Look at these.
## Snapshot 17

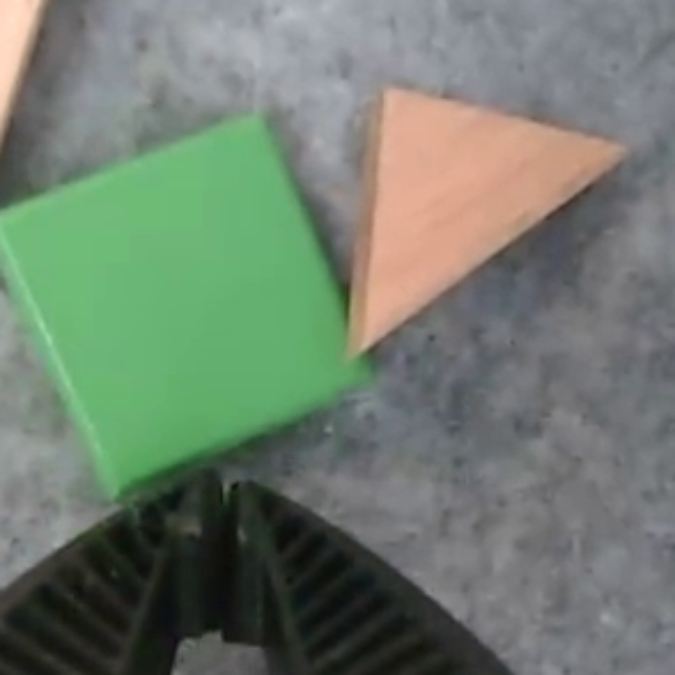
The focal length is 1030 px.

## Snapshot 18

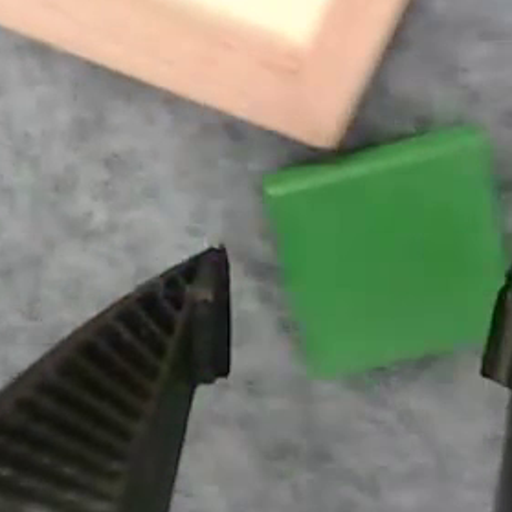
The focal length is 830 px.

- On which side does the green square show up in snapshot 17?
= left
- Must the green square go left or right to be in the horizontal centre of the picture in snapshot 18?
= left
